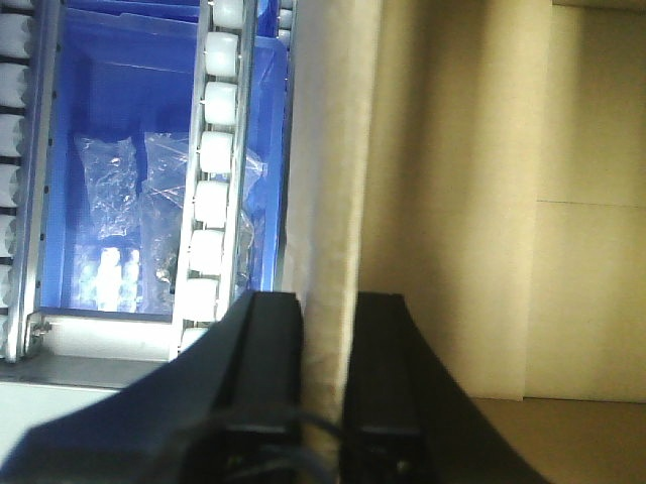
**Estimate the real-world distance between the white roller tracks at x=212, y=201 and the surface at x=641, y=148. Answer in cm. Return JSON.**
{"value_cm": 29.8}

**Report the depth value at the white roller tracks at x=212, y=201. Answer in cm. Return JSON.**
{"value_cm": 36.4}

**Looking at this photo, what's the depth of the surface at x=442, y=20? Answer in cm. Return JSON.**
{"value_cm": 32.7}

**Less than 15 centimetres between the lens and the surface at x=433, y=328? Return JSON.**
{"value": false}

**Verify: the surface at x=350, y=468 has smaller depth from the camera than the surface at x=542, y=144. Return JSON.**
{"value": true}

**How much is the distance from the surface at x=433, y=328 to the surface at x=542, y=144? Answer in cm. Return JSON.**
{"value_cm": 14.2}

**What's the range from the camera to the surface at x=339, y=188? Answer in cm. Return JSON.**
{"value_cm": 8.3}

